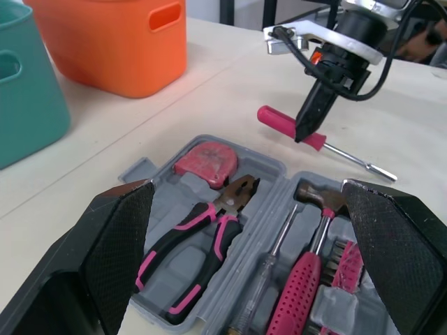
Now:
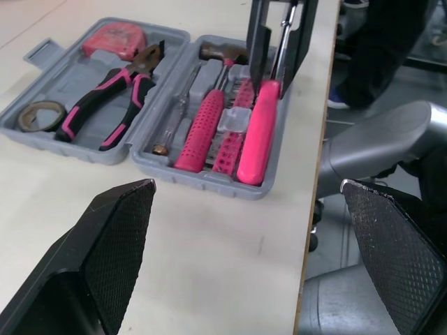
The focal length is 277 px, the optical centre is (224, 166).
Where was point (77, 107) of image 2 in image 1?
[154, 253]
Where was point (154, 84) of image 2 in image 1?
[241, 230]
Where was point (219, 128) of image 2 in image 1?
[313, 318]
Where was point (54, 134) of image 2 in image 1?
hidden
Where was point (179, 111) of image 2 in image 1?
[265, 276]
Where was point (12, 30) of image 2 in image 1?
[117, 133]
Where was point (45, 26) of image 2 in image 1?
[145, 133]
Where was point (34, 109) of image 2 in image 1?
hidden
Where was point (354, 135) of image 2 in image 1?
out of view
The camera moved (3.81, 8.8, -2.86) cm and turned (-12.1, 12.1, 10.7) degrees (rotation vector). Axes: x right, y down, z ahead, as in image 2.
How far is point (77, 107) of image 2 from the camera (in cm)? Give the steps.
In image 1: (154, 253)
Lens distortion: small
Corrected for the turn = (154, 253) rotated by (12.1, -12.1, -10.7) degrees = (106, 213)
Disparity in y = 213 - 107 = 106 px
Pixels from centre = 213 - 166 = 47 px
Depth = (focal length × move down - pixels from centre × move ahead) / disparity = (277 × 8.8 - 47 × (-2.86)) / 106 = (2437.6 - (-134.42)) / 106 = 2572.02 / 106 = 24.3 cm
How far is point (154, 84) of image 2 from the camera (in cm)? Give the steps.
In image 1: (241, 230)
Lens distortion: small
Corrected for the turn = (241, 230) rotated by (12.1, -12.1, -10.7) degrees = (189, 172)
Disparity in y = 172 - 84 = 88 px
Pixels from centre = 172 - 166 = 6 px
Depth = (focal length × move down - pixels from centre × move ahead) / disparity = (277 × 8.8 - 6 × (-2.86)) / 88 = (2437.6 - (-17.16)) / 88 = 2454.76 / 88 = 27.9 cm
